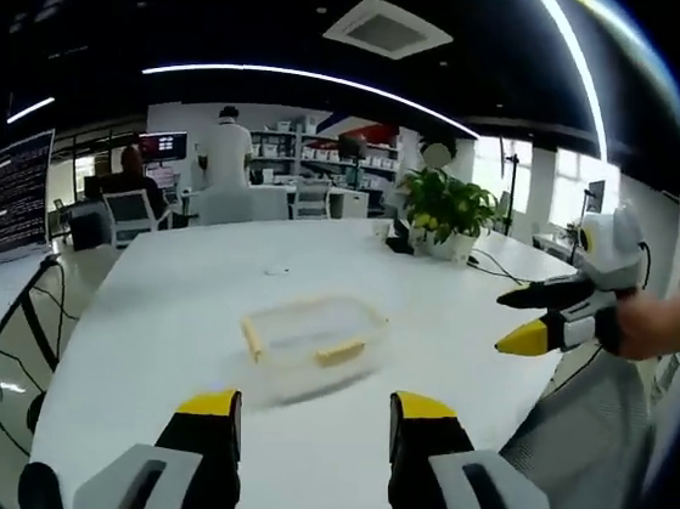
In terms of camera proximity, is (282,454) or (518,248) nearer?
(282,454)

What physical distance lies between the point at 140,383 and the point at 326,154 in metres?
6.66

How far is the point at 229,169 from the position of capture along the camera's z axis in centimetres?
237.3

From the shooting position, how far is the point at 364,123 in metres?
6.31

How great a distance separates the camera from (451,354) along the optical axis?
383 millimetres

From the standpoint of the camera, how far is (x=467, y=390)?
0.30 metres

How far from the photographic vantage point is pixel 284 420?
23.9 centimetres

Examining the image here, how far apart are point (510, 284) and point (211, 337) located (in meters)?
0.87

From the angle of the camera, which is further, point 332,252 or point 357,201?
point 357,201

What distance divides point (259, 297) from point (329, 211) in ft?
10.89

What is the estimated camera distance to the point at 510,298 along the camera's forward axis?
0.25 metres

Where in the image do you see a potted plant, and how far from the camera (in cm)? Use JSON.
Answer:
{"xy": [449, 207], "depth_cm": 81.5}

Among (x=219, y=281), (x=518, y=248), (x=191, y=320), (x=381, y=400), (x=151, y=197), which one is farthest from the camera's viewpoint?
(x=151, y=197)

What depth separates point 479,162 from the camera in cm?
570.5

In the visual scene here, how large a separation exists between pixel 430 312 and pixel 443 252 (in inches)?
16.80

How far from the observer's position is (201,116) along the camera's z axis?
4586 mm

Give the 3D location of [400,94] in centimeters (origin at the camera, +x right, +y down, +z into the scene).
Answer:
(136.1, -343.9, 461.6)

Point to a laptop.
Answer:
(5, 205)

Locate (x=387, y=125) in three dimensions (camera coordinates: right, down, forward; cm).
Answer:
(137.1, -359.3, 644.6)

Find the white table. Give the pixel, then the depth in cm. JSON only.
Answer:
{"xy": [236, 278], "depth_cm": 57.2}

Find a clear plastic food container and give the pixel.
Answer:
[312,343]
